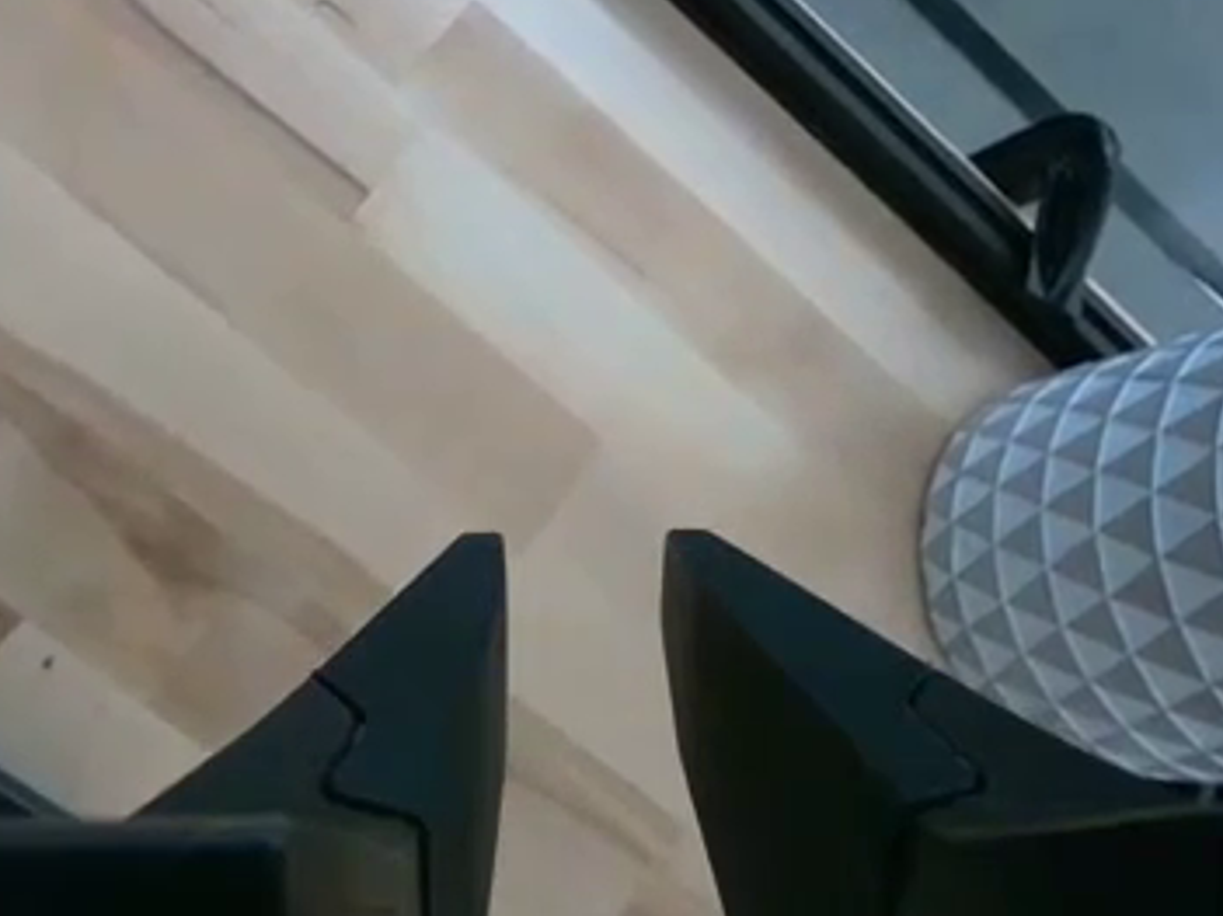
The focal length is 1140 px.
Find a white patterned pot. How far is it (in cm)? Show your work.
Position in the image: (1127, 579)
Edges: (1128, 357), (1211, 781)
Apparent size = √((1211 - 1128)² + (781 - 357)²) = 432 px
True size ≈ 12.0 cm
Depth = focal length × true size / apparent size = 1140 × 12.0 / 432 = 31.7 cm
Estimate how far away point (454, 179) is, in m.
0.34
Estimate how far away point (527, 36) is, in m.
0.36
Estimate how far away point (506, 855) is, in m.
0.30
